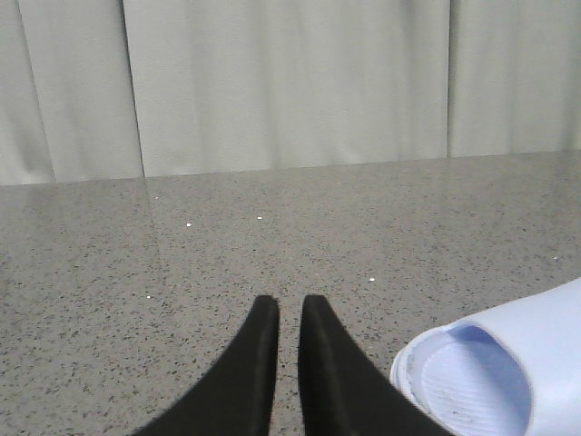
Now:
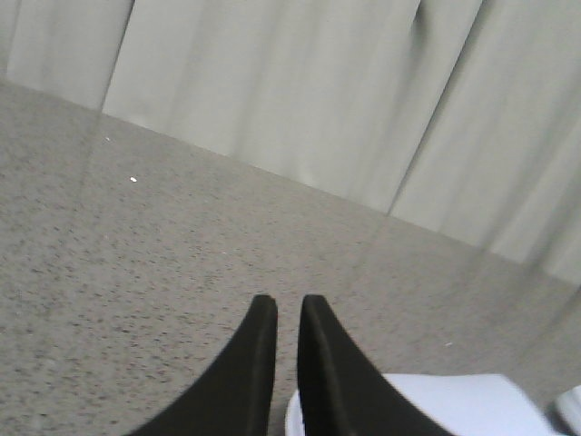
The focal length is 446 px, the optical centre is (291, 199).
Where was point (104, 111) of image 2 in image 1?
[147, 175]
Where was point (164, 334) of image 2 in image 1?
hidden
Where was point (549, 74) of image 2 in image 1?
out of view
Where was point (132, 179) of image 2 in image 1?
[188, 224]
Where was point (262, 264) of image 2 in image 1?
[332, 254]
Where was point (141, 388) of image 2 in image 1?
hidden
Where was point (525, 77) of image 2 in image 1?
out of view
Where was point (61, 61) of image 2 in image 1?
[94, 149]
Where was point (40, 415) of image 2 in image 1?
out of view
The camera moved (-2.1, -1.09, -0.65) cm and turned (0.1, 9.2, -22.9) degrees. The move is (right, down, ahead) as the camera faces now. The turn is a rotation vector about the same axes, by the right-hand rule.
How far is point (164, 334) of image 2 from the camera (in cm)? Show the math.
Same point in image 1: hidden, so can't triangulate
Depth ≈ 25.6 cm
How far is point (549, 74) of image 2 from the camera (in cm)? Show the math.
Same point in image 1: out of view, so can't triangulate
Depth ≈ 65.8 cm
